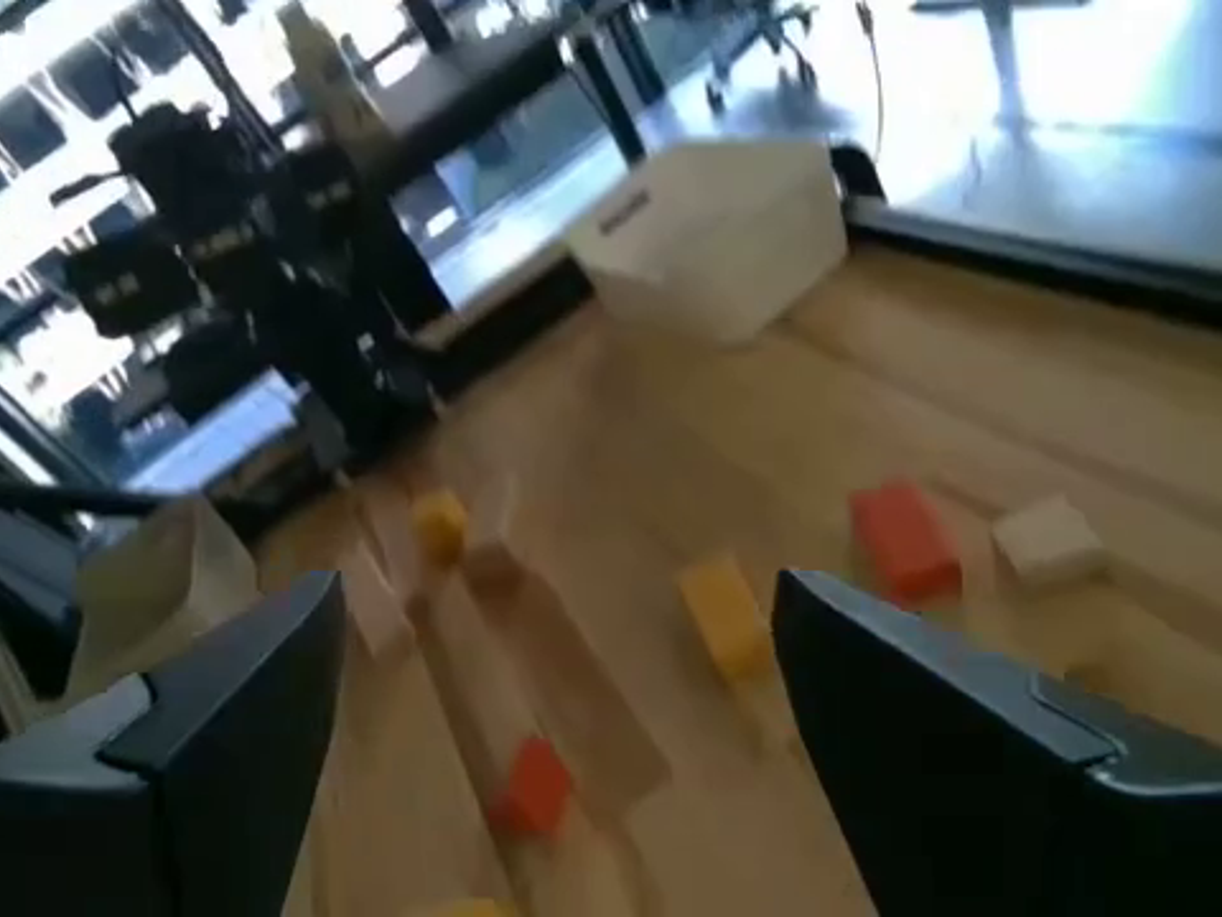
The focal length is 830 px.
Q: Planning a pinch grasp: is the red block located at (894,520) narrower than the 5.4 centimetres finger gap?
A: yes
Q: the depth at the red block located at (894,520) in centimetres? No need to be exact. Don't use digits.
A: thirty-seven centimetres
